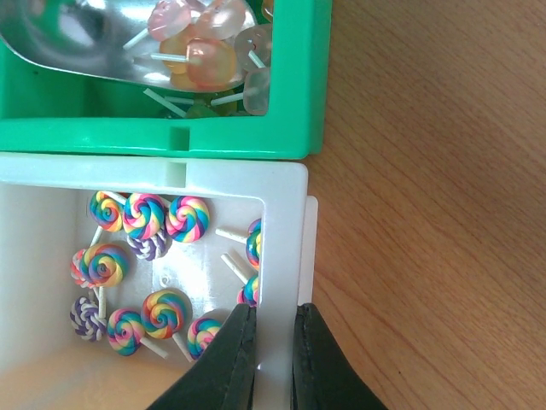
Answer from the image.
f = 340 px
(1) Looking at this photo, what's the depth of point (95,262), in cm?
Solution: Its depth is about 17.9 cm.
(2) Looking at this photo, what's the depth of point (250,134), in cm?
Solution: It's about 8.6 cm away.
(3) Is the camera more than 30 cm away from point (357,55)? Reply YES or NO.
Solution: NO
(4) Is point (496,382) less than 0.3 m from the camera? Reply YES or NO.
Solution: YES
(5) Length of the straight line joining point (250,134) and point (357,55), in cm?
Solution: Roughly 9.4 cm.
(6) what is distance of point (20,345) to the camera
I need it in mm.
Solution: I'd say 165 mm.
